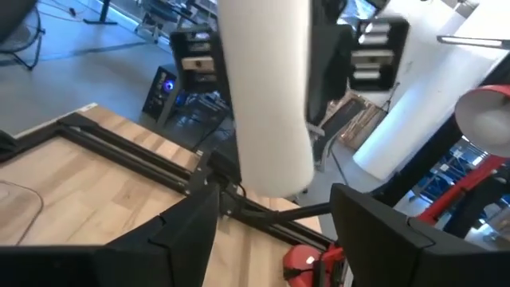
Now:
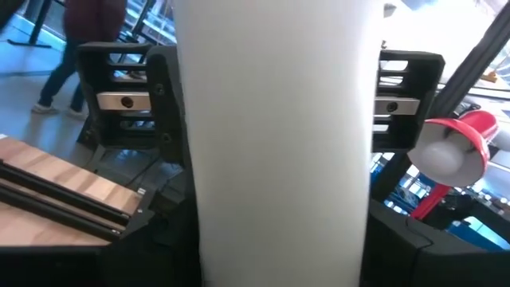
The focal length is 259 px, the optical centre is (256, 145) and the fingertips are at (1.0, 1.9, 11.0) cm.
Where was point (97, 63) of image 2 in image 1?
[181, 40]
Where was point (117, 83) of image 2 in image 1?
[193, 52]
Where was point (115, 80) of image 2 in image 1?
[191, 50]
